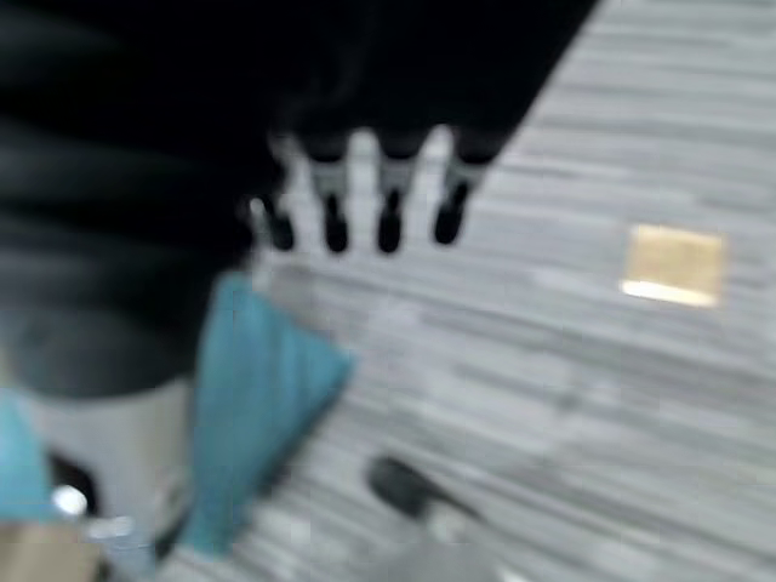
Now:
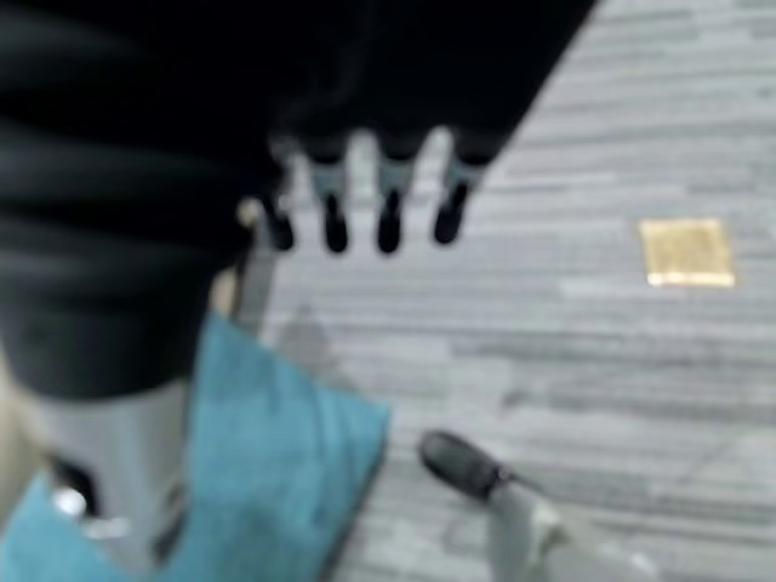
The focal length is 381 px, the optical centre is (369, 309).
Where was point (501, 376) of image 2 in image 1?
[458, 348]
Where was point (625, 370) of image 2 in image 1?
[573, 365]
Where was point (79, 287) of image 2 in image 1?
on the gripper
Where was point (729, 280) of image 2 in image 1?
[711, 301]
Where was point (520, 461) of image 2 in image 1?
[453, 427]
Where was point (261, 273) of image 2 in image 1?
hidden
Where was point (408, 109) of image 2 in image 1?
on the gripper
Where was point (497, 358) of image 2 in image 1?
[459, 332]
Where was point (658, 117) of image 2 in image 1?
[694, 116]
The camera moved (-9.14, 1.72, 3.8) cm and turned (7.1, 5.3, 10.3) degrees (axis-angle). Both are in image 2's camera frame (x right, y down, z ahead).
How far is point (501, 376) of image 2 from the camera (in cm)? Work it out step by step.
Match in image 1: (458, 348)
Lens distortion: small
Without the rotation = (458, 348) rotated by (-7.1, -5.3, -10.3) degrees = (433, 382)
Parallax in x = 433 − 501 = -68 px
Pixels from centre = 433 − 369 = 64 px
Depth = (focal length × move right − pixels from centre × move ahead) / parallax = (381 × (-9.14) − 64 × 3.8) / (-68) = (-3482.34 − 243.2) / (-68) = -3725.54 / (-68) = 54.8 cm
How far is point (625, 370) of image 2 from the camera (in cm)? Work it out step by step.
Match in image 1: (573, 365)
Lens distortion: small
Without the rotation = (573, 365) rotated by (-7.1, -5.3, -10.3) degrees = (544, 377)
Parallax in x = 544 − 625 = -81 px
Pixels from centre = 544 − 369 = 175 px
Depth = (focal length × move right − pixels from centre × move ahead) / parallax = (381 × (-9.14) − 175 × 3.8) / (-81) = (-3482.34 − 665) / (-81) = -4147.34 / (-81) = 51.2 cm
